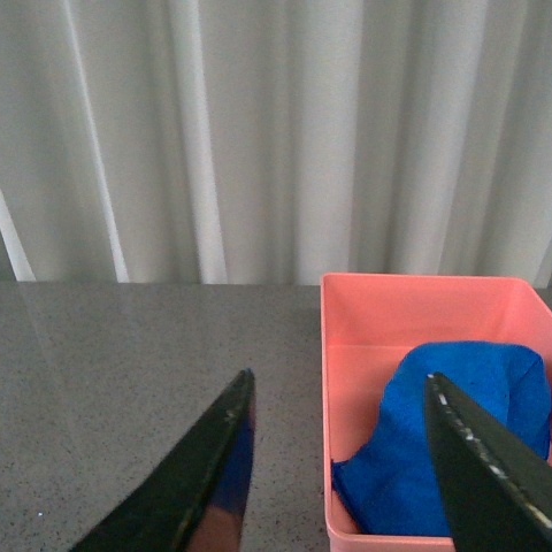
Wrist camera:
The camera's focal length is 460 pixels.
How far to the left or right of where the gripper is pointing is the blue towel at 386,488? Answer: 6.9 centimeters right.
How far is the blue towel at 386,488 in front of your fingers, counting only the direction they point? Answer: Around 16.7 centimeters.
